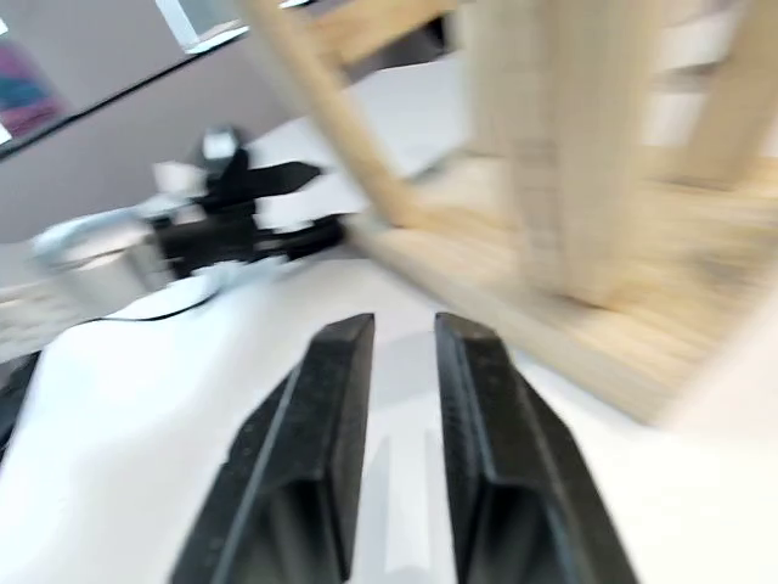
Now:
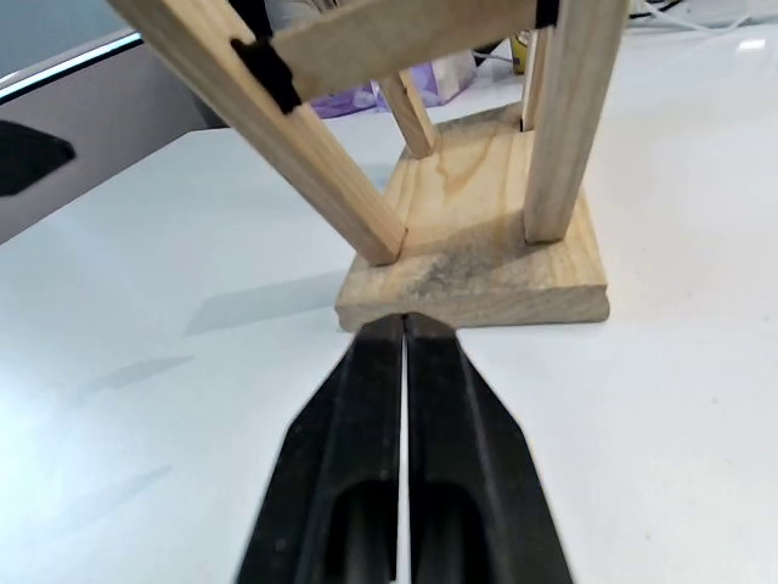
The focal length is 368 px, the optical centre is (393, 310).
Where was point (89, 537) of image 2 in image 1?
hidden
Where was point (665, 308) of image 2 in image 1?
out of view
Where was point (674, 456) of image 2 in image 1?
out of view
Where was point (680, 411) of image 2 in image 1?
out of view
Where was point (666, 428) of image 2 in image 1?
out of view
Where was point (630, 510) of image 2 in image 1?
out of view
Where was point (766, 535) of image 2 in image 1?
out of view
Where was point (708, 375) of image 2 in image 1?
out of view
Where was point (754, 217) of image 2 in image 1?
out of view
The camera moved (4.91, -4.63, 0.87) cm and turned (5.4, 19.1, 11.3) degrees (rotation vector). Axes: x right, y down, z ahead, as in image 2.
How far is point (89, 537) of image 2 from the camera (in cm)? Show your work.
Same point in image 1: hidden, so can't triangulate
Estimated depth ≈ 17.7 cm
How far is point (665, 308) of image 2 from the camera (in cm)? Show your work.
Same point in image 1: out of view, so can't triangulate
Estimated depth ≈ 17.4 cm
